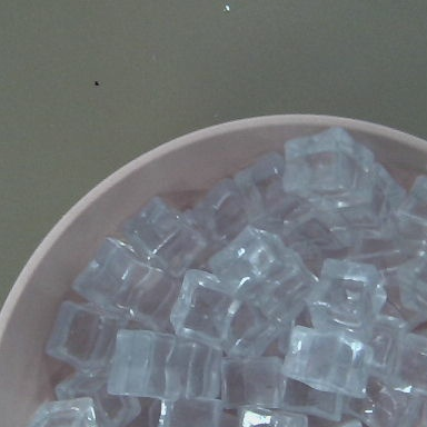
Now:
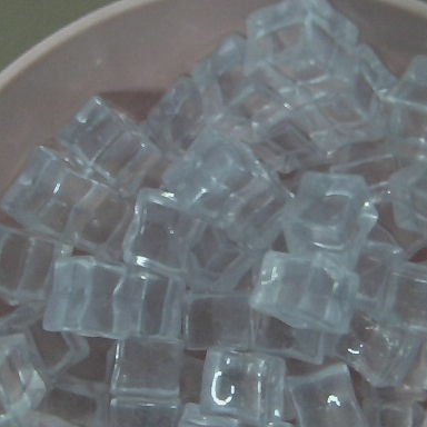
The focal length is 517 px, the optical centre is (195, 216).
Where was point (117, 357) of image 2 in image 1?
[163, 414]
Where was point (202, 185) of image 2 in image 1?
[243, 272]
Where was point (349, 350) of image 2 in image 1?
[365, 411]
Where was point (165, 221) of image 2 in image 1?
[211, 301]
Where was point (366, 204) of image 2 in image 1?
[377, 286]
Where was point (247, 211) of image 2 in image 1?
[278, 293]
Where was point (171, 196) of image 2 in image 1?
[216, 278]
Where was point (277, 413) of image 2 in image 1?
out of view
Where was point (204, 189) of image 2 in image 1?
[245, 277]
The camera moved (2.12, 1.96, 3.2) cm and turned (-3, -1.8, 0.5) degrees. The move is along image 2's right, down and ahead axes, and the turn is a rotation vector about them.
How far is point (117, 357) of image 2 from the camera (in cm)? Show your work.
Same point in image 1: (163, 414)
Lens distortion: small
Without the rotation = (163, 414) rotated by (3, 1.8, -0.5) degrees = (181, 383)
Shift in x = 181 - 117 = 64 px
Pixels from centre = 181 - 195 = -14 px
Depth = (focal length × move right - pixels from centre × move ahead) / shift = (517 × 2.12 - (-14) × 3.2) / 64 = (1096.04 - (-44.8)) / 64 = 1140.84 / 64 = 17.8 cm
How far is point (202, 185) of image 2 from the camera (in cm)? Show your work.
Same point in image 1: (243, 272)
Lens distortion: small
Without the rotation = (243, 272) rotated by (3, 1.8, -0.5) degrees = (260, 244)
Shift in y = 244 - 185 = 59 px
Pixels from centre = 244 - 216 = 28 px
Depth = (focal length × move down - pixels from centre × move ahead) / shift = (517 × 1.96 - 28 × 3.2) / 59 = (1013.32 - 89.6) / 59 = 923.72 / 59 = 15.7 cm
